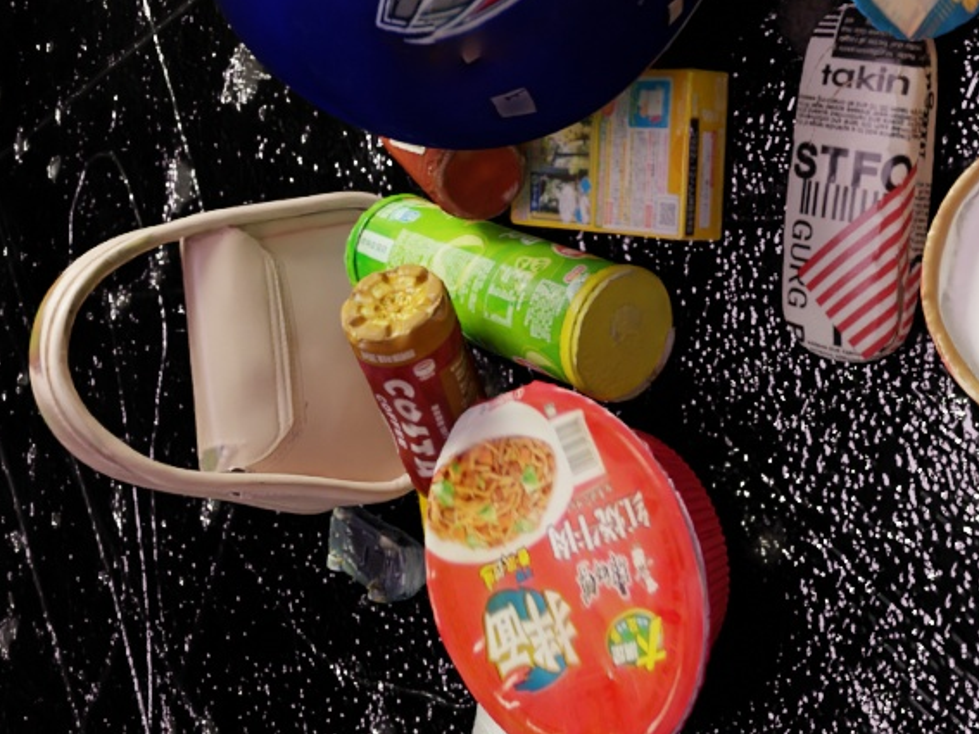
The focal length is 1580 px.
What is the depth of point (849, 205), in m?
0.690
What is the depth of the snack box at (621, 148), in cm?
84.5
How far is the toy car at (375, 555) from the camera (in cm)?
99.0
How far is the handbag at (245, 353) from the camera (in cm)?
93.2
